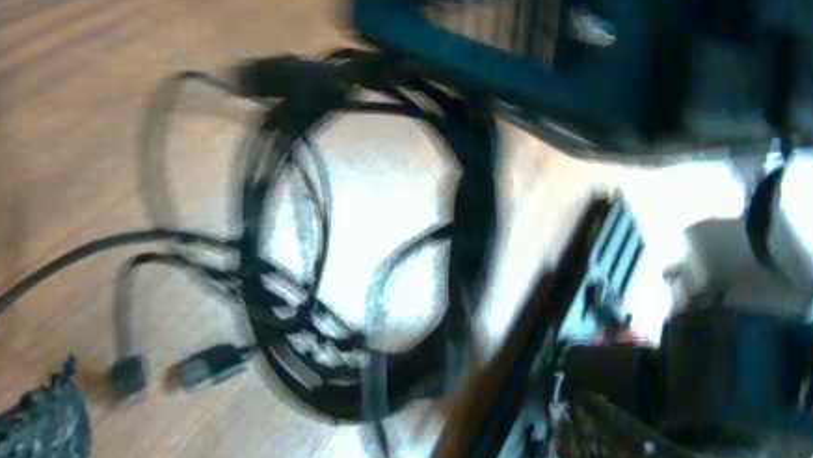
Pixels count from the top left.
Operator: fingertips—the plug located at [216, 363] distance (cm)?
Robot: 20.3cm
